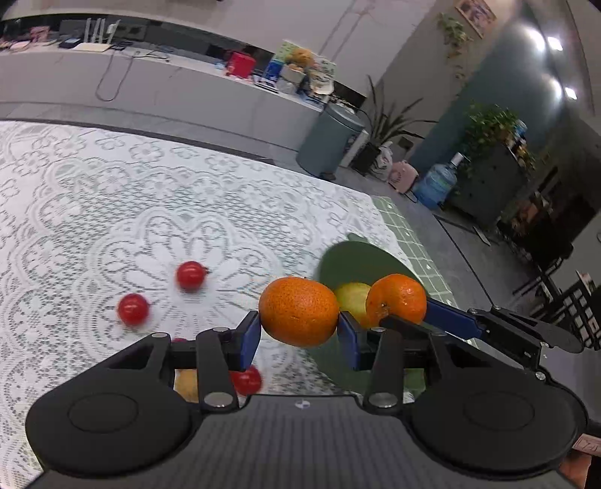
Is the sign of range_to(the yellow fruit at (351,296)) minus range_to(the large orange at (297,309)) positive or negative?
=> positive
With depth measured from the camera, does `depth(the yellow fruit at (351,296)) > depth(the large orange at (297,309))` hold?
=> yes
